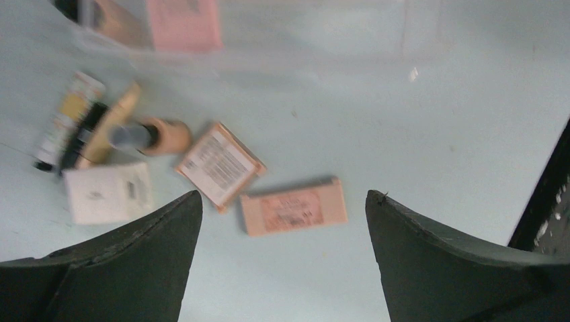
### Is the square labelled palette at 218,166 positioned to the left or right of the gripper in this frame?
Left.

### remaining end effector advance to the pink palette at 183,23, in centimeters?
Roughly 13.7 cm.

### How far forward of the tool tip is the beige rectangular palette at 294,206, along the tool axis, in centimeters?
Roughly 7.2 cm.

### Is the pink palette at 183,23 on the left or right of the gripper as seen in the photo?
Left.

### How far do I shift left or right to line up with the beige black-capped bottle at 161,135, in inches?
4.4 in left.

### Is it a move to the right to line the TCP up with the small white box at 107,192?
No.

